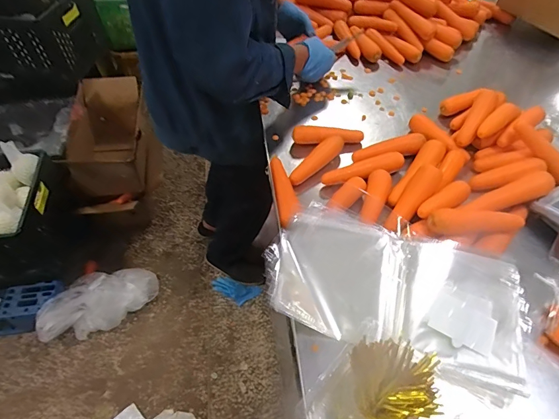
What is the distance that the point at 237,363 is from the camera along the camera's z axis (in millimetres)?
1366

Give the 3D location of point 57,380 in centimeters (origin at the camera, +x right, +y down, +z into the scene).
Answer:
(-76.8, 59.5, 131.8)

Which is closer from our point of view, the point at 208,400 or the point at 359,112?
the point at 359,112

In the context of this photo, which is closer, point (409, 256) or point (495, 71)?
point (409, 256)

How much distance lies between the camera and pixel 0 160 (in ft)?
4.233

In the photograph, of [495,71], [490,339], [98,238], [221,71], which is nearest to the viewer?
[490,339]

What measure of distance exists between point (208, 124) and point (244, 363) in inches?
35.19

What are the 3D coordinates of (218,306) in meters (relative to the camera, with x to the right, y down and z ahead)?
(-0.240, 0.386, 1.492)

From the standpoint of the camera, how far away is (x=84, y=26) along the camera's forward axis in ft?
4.893

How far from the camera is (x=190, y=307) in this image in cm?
148.1

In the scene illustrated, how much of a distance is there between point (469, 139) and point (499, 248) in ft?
0.864

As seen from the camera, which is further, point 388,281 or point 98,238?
point 98,238

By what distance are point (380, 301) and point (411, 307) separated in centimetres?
4.8

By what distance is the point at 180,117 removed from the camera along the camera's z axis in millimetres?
936

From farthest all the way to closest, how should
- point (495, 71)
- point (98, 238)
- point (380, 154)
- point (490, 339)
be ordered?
point (98, 238) → point (495, 71) → point (380, 154) → point (490, 339)

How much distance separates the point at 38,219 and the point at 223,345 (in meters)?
0.777

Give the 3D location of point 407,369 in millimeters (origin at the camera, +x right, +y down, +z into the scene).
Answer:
(166, 207, 485)

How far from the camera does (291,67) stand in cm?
84.9

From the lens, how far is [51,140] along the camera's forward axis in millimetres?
1509

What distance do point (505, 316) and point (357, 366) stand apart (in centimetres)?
27.3

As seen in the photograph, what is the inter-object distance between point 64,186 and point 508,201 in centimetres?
138.5

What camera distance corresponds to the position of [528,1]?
1.099 m

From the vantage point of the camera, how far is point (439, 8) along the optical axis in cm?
108.8
